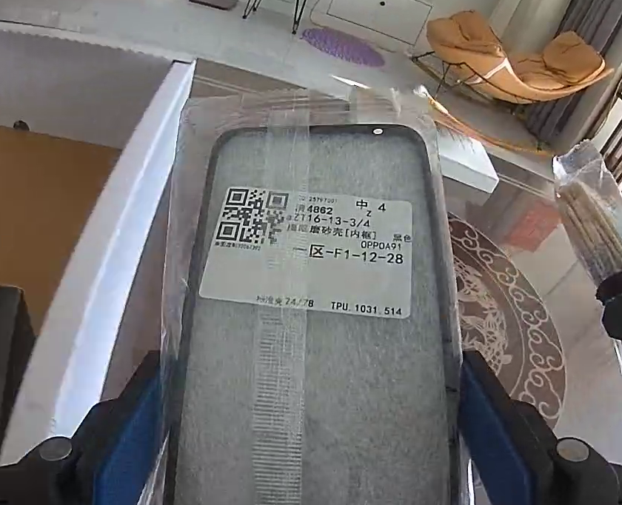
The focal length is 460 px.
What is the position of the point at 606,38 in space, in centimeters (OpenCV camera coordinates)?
(169.8, -121.2, 200.2)

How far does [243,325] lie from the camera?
0.111 metres

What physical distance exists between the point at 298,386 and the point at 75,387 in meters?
0.100

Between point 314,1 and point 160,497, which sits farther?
point 314,1

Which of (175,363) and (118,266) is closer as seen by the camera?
(175,363)

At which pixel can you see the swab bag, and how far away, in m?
(603, 230), 0.181 m

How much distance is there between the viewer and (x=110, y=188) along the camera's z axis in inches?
8.61

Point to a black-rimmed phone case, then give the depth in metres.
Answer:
[313,244], 0.122 metres

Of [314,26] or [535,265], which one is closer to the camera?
[535,265]

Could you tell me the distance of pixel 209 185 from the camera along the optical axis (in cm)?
13.7

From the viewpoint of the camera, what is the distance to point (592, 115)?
2184mm

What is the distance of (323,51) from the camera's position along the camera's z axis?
91.01 inches

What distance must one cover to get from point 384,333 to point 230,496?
0.054 m

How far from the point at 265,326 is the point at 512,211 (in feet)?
1.799

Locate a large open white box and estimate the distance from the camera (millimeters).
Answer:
(144, 169), 237 millimeters

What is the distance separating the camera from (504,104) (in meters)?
2.636

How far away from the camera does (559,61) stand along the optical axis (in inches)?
79.59

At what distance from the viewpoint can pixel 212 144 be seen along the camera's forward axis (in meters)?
0.150

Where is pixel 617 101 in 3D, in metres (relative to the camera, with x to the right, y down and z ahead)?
(1.732, -0.838, 2.050)

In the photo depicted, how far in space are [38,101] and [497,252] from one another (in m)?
0.504
